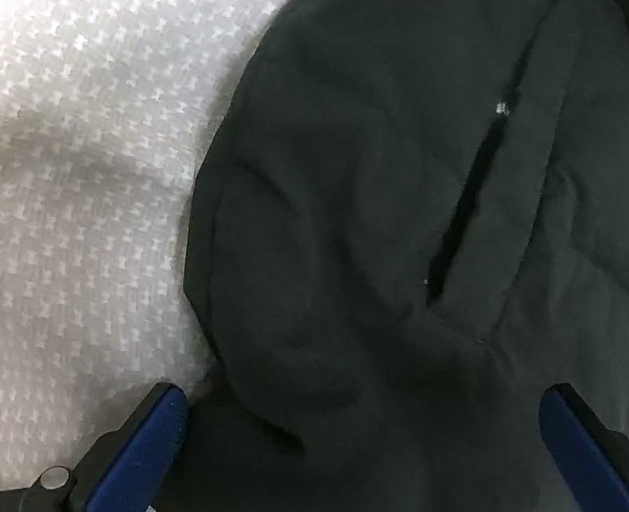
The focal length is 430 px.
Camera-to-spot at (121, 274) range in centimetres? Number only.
11.0
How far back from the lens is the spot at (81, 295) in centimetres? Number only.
10.5
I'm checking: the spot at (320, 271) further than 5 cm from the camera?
yes
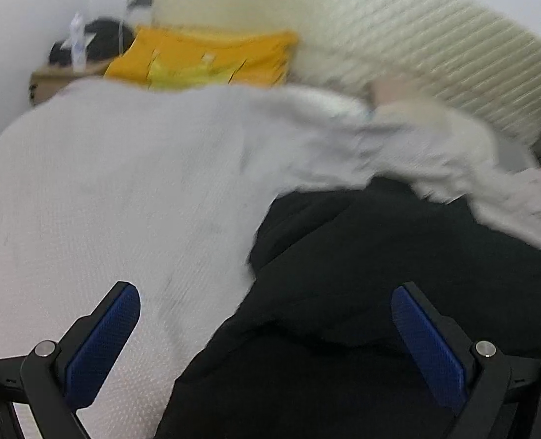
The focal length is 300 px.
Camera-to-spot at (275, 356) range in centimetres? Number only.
26.2
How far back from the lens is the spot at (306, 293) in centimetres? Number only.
22.5
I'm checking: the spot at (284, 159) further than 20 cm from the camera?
yes
